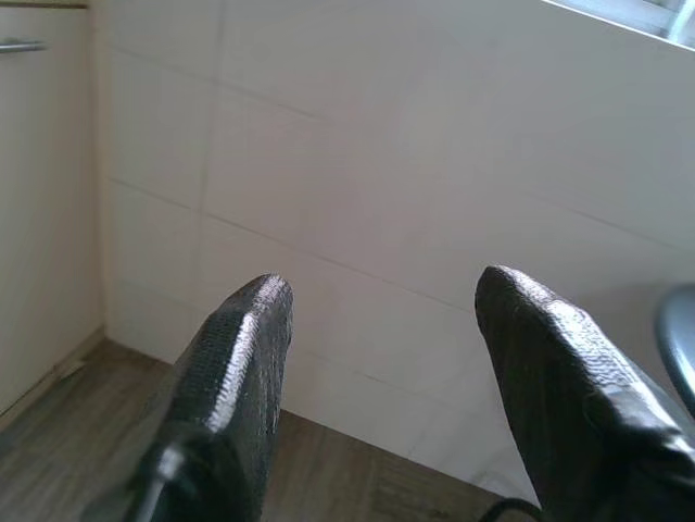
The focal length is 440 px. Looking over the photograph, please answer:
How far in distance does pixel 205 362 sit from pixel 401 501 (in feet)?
3.221

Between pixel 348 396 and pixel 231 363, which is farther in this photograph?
pixel 348 396

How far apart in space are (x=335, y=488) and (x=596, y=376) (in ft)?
3.126

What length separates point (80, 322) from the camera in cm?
92.6

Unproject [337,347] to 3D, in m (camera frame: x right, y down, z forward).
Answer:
(-0.016, 0.178, 0.891)

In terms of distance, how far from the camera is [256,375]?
6.9cm

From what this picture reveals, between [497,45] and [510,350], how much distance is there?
60.2cm

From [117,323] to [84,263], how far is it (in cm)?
19.0

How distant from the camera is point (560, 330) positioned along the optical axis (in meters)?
0.069

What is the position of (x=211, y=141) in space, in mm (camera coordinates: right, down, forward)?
(-229, -201, 756)

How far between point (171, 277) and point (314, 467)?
493 millimetres

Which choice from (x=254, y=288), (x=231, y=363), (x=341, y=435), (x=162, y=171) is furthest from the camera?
(x=341, y=435)

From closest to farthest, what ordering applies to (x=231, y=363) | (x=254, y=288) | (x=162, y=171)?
1. (x=231, y=363)
2. (x=254, y=288)
3. (x=162, y=171)

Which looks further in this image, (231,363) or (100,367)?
(100,367)

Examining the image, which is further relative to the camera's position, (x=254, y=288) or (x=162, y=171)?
(x=162, y=171)

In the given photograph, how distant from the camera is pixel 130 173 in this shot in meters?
0.821

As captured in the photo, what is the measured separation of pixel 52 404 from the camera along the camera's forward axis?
0.900 metres

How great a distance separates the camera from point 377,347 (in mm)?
866

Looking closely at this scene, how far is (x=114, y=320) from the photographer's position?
3.286 ft

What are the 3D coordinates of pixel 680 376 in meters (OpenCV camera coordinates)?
(0.313, 0.109, 0.411)

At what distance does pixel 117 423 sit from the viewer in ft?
2.953

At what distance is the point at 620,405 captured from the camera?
5.8 cm

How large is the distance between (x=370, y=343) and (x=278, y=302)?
2.604 ft
